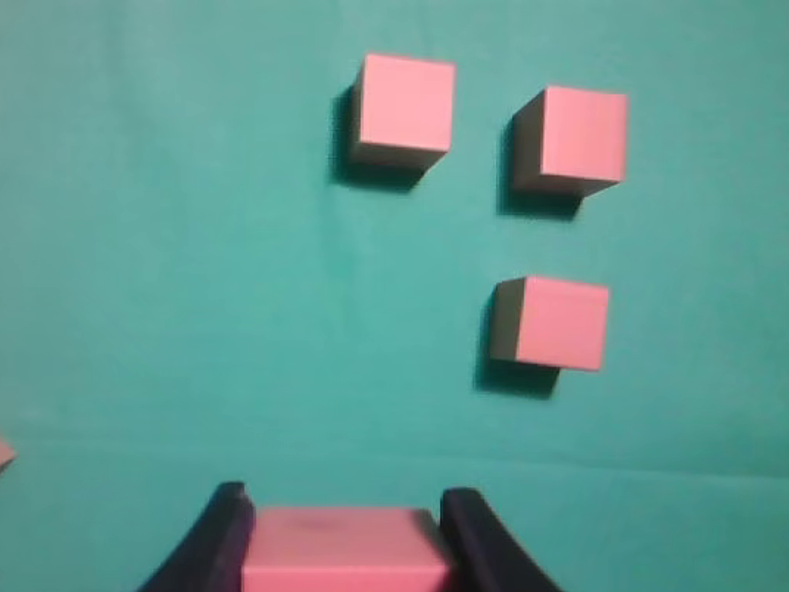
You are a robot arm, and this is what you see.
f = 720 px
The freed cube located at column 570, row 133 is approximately 0.04 m in width.
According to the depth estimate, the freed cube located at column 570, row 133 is 0.24 m from the camera.
